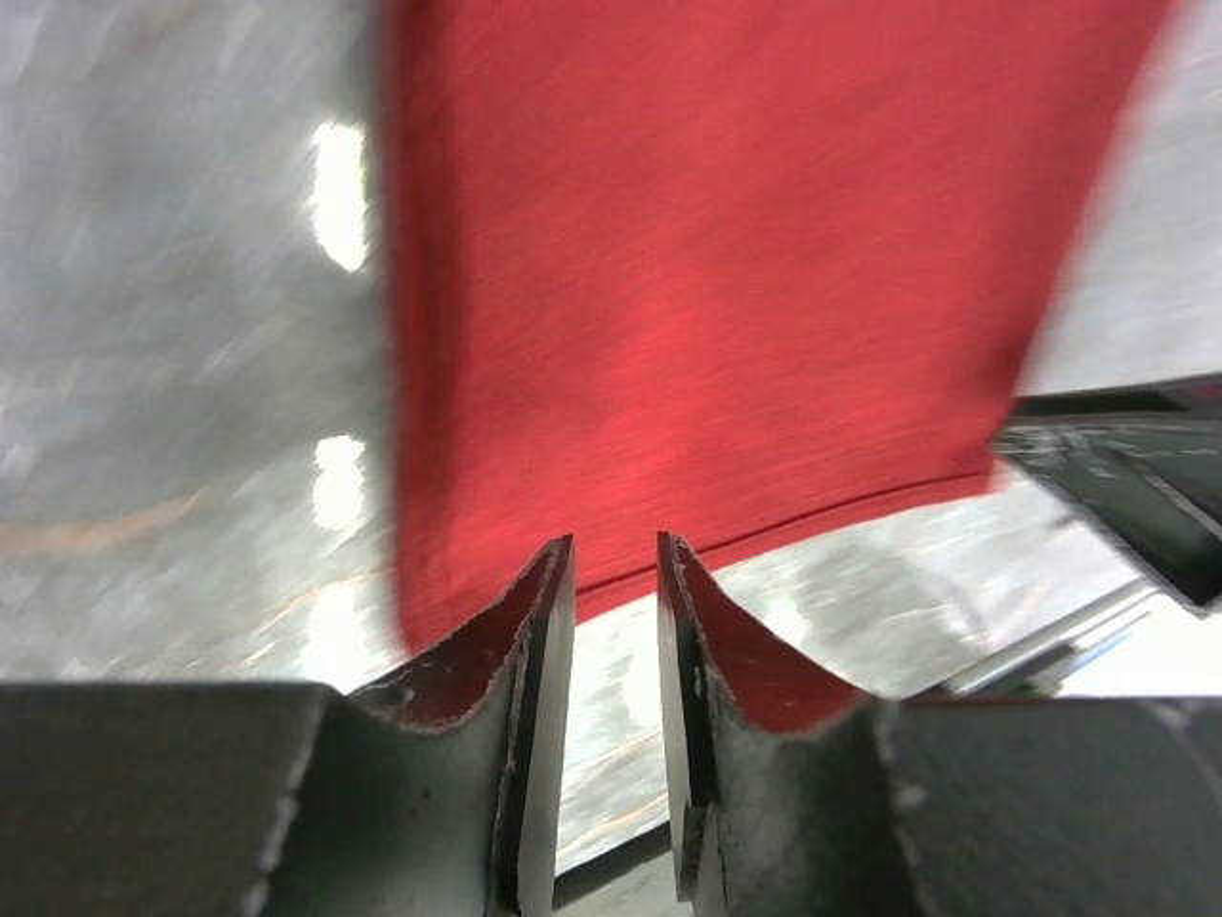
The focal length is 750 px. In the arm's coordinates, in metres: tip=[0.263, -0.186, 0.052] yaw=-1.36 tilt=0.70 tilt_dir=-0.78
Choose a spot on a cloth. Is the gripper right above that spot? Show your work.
Cloth: at (728, 253)
Going straight down, the gripper lands at: (510, 464)
Error right in the picture ≈ 0.064 m
Error up in the picture ≈ 0.042 m
Picture right, in the arm's axes = (cos(yaw), sin(yaw)) = (cos(-1.36), sin(-1.36)) = (0.209, -0.978)
Picture up, in the arm's axes = (-sin(yaw), cos(yaw)) = (0.978, 0.209)
Move = error right × picture right + error up × picture up = 0.064 × (0.209, -0.978) + 0.042 × (0.978, 0.209) = (0.054, -0.054) m
Goal = tip + move = (0.263, -0.186) + (0.054, -0.054) = (0.317, -0.240) m
Length of the move = √(0.054² + (-0.054)²) = 0.076 m
Lined up (within 0.02 m)? 0.076 ≥ 0.02, so no
